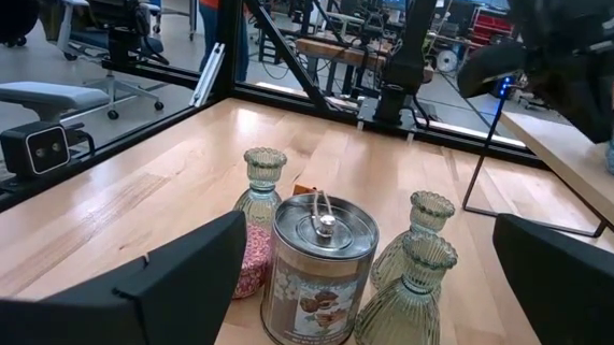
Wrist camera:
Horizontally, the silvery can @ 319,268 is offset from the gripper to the left.
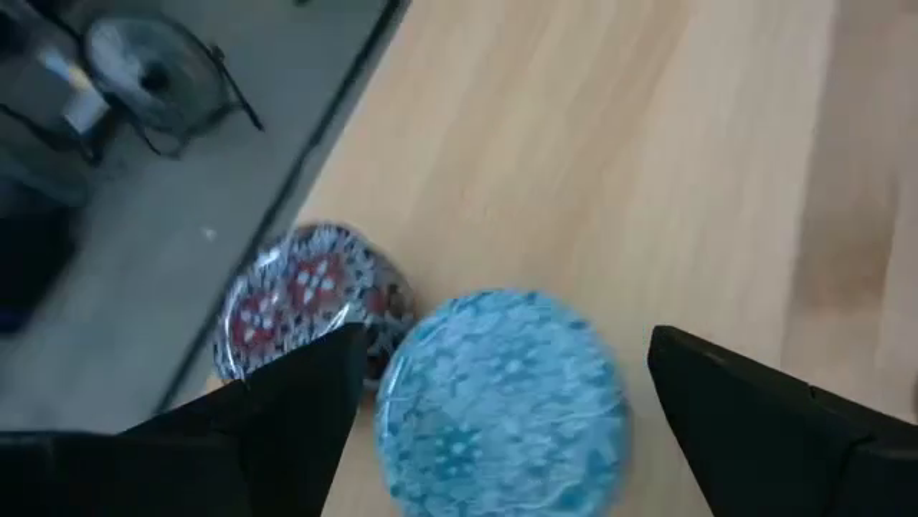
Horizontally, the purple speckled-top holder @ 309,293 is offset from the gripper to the left.
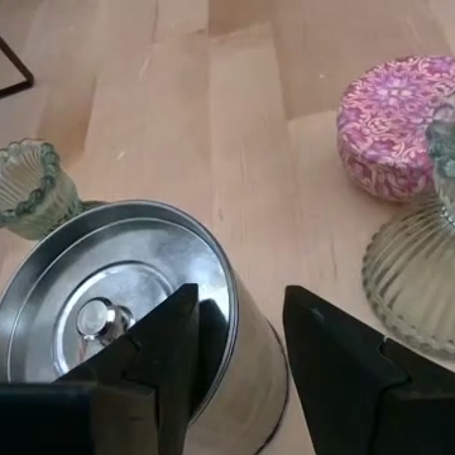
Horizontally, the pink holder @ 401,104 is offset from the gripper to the right.
